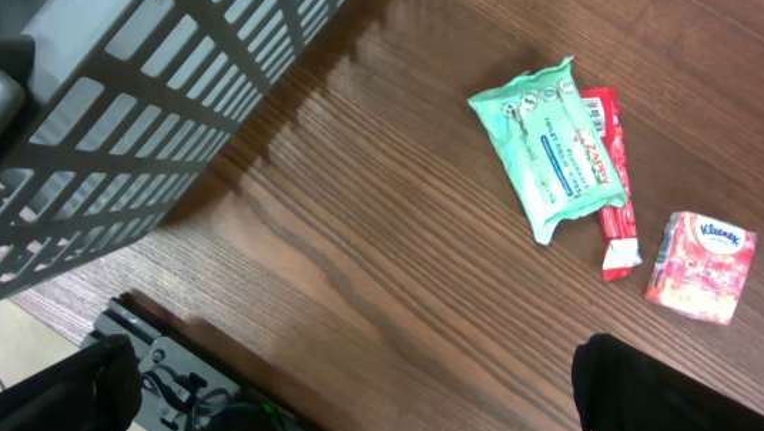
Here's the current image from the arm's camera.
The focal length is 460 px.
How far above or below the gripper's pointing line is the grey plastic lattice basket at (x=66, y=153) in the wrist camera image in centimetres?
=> I'd say 1.6 centimeters up.
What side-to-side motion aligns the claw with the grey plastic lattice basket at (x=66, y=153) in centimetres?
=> That's 10.2 centimeters left.
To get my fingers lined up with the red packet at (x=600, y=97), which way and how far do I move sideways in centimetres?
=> Should be 19.0 centimeters right.
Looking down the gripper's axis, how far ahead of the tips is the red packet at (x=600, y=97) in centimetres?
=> Roughly 29.6 centimeters.
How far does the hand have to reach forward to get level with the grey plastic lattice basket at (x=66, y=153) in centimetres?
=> 7.8 centimeters from the fingertips.
